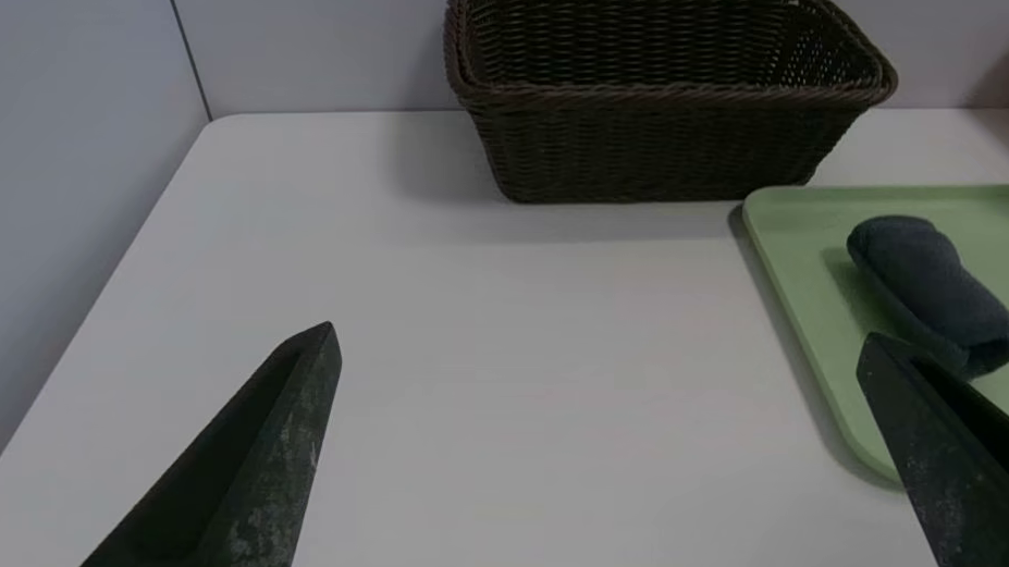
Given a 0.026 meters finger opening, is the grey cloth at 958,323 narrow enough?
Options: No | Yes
No
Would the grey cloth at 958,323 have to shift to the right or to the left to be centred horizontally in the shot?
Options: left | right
left
